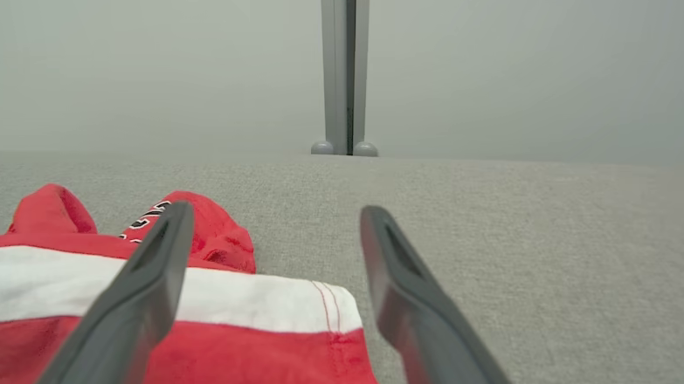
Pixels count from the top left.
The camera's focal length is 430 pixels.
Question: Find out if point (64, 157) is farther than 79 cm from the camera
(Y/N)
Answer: N.

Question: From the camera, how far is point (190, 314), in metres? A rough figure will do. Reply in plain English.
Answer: Point (190, 314) lies at roughly 0.17 m from the camera.

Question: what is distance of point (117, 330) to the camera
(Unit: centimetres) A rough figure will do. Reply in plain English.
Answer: Seen from the camera, point (117, 330) lies at a depth of 7 cm.

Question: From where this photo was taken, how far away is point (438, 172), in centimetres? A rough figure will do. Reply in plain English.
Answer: Point (438, 172) is at a depth of 38 cm.

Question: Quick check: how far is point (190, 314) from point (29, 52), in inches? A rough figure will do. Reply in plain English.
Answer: A straight line from point (190, 314) to point (29, 52) would be 31 in long.

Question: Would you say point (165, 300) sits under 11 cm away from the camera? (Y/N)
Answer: Y.

